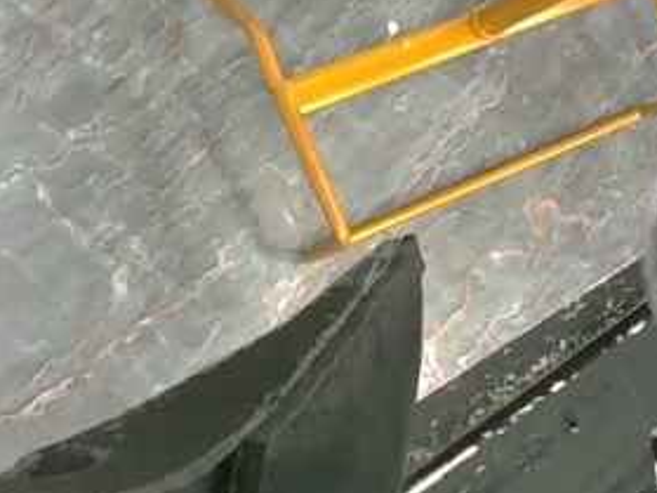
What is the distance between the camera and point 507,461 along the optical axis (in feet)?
1.256

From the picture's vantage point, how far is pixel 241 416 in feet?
0.298

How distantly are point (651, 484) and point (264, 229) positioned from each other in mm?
180

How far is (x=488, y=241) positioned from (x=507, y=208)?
15mm

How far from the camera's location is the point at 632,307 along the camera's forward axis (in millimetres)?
401

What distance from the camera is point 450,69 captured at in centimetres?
38.4

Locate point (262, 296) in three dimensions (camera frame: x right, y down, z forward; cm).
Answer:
(-2.0, 1.6, 36.4)

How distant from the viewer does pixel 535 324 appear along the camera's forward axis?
1.279 ft

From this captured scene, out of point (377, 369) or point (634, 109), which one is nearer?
point (377, 369)

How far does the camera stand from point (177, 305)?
0.357 meters

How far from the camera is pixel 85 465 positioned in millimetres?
81

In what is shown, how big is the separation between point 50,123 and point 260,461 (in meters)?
0.285

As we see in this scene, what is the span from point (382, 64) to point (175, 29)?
77mm

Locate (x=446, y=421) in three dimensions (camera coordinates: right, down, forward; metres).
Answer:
(0.044, 0.063, 0.379)

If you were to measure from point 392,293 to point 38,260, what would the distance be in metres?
0.241

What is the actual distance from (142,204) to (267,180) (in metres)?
0.040

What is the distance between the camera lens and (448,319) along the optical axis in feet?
1.247

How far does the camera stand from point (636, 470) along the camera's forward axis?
1.297ft

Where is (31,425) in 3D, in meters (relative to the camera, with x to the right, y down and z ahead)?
(-0.085, 0.052, 0.345)
